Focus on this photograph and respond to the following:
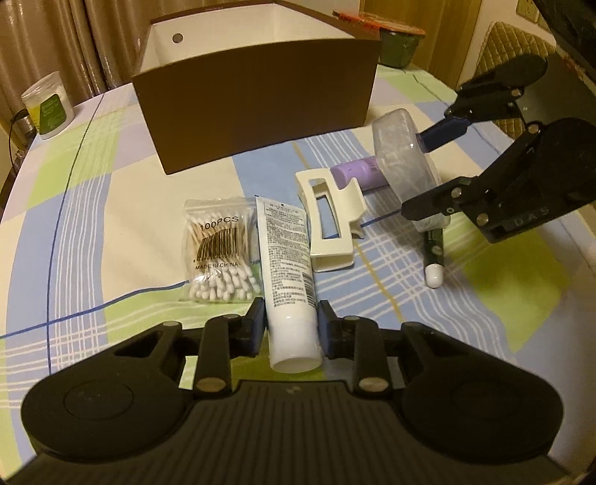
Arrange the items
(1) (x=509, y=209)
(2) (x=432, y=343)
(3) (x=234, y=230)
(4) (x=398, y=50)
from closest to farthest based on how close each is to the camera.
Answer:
(2) (x=432, y=343) < (1) (x=509, y=209) < (3) (x=234, y=230) < (4) (x=398, y=50)

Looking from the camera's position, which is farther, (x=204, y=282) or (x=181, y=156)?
(x=181, y=156)

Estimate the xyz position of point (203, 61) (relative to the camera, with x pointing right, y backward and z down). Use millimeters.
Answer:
(-72, -181, -141)

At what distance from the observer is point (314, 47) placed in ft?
0.674

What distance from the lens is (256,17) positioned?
0.402 m

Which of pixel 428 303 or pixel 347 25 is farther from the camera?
pixel 347 25

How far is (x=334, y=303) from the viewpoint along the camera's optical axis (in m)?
0.190

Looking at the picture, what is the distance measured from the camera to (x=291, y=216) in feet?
0.659

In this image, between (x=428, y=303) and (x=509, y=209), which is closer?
(x=509, y=209)

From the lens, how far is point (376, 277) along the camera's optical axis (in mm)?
202

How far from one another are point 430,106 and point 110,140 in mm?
473

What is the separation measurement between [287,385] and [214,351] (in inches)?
1.05

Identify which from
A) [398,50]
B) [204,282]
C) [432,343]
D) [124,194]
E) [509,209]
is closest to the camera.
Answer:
[432,343]

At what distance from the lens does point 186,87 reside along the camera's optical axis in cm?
19.4

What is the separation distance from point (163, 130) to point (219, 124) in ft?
0.177

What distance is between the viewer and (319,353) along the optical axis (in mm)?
126

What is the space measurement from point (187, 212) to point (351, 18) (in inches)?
18.59

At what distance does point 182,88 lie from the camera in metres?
0.194

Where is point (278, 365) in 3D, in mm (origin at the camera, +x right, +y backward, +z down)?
(-7, -125, 62)

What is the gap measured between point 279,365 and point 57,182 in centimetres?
34.9

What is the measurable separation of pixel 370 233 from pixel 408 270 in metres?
0.045

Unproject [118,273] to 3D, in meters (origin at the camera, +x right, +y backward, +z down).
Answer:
(-0.145, -0.196, 0.030)

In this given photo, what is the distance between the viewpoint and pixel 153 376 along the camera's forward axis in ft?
0.189
